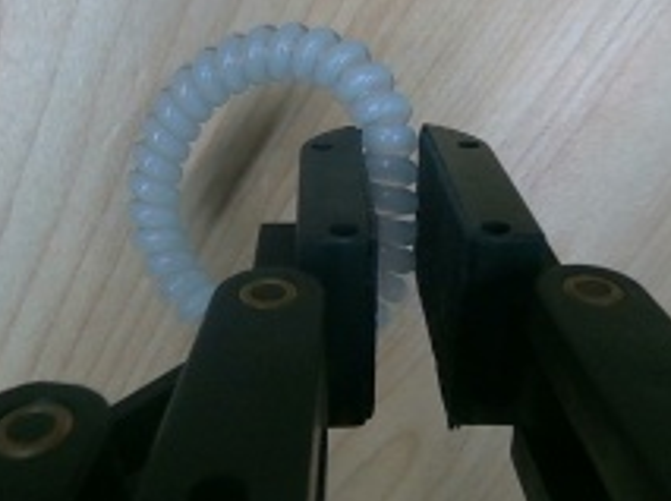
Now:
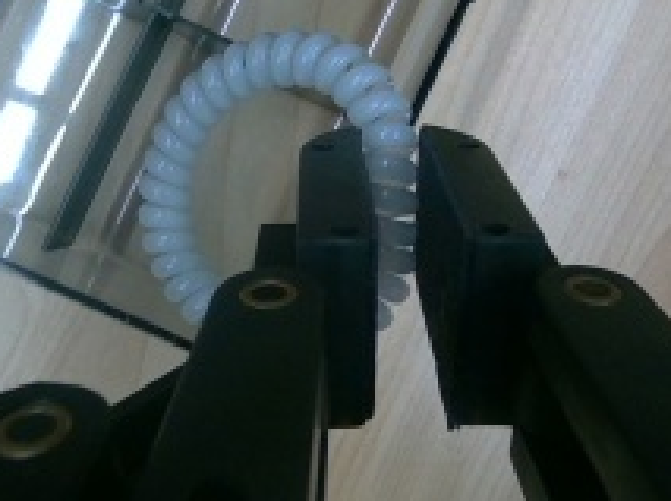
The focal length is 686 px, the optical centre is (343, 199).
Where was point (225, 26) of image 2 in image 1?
out of view
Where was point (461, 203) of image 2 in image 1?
on the gripper
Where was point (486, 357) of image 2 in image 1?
on the gripper
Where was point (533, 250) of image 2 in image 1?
on the gripper
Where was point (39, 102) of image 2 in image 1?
out of view
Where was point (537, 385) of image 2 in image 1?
on the gripper
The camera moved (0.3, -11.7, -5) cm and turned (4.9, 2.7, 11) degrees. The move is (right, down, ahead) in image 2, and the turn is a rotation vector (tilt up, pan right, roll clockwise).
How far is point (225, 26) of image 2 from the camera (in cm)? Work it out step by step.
Same point in image 1: out of view, so can't triangulate
Depth by eye ~ 17.8 cm
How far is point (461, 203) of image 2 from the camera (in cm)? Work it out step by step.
Same point in image 1: it moves with the camera, so can't triangulate
Depth by eye ~ 8.9 cm
